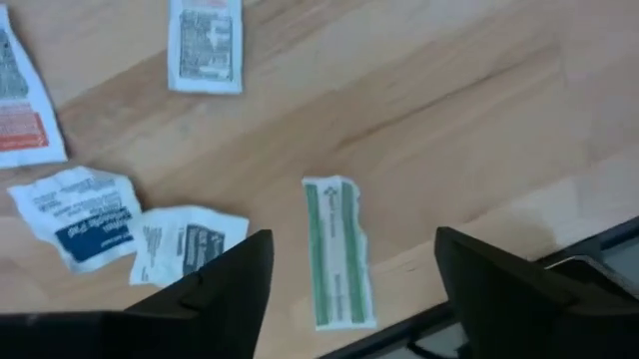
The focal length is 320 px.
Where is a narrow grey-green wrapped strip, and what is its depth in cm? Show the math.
Pixel: (338, 252)
Edge pixels: (310, 255), (367, 250)
Size in the image = √((367 − 310)² + (255 − 250)²) = 57 px
Real size ≈ 3.0 cm
Depth = focal length × real size ÷ size in the image = 320 × 3.0 ÷ 57 = 16.8 cm
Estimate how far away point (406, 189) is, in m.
0.160
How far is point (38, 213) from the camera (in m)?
0.144
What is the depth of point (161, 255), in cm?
15.6
